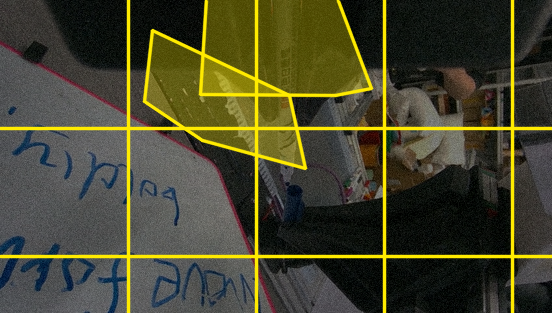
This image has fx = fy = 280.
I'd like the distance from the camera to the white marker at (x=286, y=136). The distance from the camera to the white marker at (x=286, y=136) is 147 millimeters.
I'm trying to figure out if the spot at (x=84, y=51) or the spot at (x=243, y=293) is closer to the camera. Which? Of the spot at (x=84, y=51) and the spot at (x=243, y=293), the camera is closer to the spot at (x=84, y=51).
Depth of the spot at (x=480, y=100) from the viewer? Measured from the camera, the spot at (x=480, y=100) is 3324 millimeters away.
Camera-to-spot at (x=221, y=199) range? The camera sees the spot at (x=221, y=199) at a depth of 394 millimeters.
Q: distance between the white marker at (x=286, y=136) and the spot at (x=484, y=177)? The 3D distance between the white marker at (x=286, y=136) and the spot at (x=484, y=177) comes to 103 millimeters.
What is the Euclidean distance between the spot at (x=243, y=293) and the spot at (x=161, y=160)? The spot at (x=243, y=293) and the spot at (x=161, y=160) sit about 181 millimeters from each other.
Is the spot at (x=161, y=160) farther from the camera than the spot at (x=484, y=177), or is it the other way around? Comparing how far the spot at (x=161, y=160) and the spot at (x=484, y=177) are from the camera, the farther is the spot at (x=161, y=160).
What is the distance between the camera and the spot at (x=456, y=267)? The distance from the camera to the spot at (x=456, y=267) comes out to 120 millimeters.
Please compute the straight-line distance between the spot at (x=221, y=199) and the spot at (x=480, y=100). A string stretched from the spot at (x=221, y=199) to the spot at (x=480, y=100) would measure 3896 millimeters.
